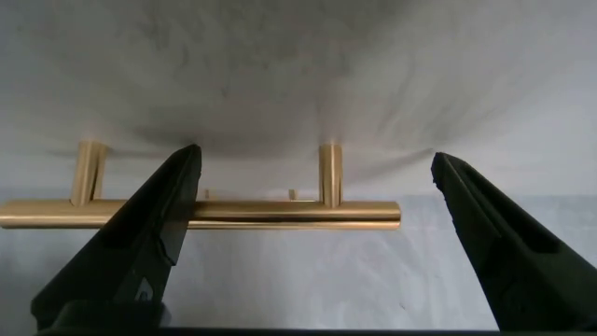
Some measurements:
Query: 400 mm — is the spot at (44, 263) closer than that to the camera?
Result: No
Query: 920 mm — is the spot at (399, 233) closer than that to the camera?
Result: Yes
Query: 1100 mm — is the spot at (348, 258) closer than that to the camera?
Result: Yes
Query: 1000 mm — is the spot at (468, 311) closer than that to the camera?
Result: Yes
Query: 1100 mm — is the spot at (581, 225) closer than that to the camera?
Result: Yes
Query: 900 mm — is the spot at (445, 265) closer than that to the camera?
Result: Yes
